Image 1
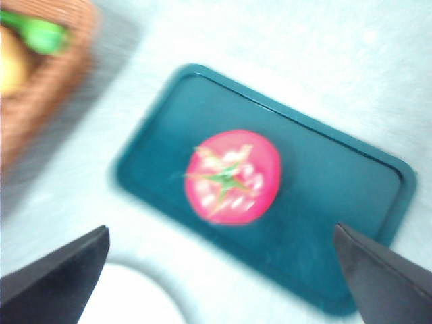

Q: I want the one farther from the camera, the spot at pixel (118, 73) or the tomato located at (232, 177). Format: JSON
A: {"estimate": "spot at pixel (118, 73)"}
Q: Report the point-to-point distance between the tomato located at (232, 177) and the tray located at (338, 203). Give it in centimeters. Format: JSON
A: {"estimate_cm": 11.6}
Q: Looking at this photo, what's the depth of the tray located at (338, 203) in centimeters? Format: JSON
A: {"estimate_cm": 28.5}
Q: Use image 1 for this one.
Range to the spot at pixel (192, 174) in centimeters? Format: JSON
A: {"estimate_cm": 24.6}
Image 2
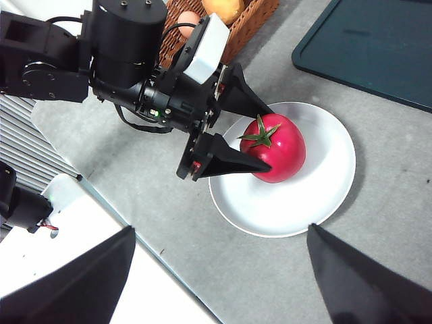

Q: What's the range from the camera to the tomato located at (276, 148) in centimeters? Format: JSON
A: {"estimate_cm": 32.7}
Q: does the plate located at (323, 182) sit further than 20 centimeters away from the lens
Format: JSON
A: {"estimate": true}
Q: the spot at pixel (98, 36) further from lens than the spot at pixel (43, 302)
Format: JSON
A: {"estimate": true}
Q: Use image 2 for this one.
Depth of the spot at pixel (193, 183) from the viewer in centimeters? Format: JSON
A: {"estimate_cm": 44.7}
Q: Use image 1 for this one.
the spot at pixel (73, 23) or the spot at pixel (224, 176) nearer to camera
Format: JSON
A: {"estimate": "spot at pixel (224, 176)"}
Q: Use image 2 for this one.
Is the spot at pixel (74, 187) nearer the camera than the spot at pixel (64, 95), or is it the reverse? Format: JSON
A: {"estimate": "spot at pixel (64, 95)"}
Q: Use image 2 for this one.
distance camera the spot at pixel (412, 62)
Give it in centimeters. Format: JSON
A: {"estimate_cm": 37.8}
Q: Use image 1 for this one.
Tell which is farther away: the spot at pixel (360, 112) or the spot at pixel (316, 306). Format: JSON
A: {"estimate": "spot at pixel (360, 112)"}
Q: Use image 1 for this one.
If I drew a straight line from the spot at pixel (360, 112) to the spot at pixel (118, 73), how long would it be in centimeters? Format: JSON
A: {"estimate_cm": 26.4}
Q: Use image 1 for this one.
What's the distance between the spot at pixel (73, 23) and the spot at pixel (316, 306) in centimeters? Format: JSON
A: {"estimate_cm": 33.6}
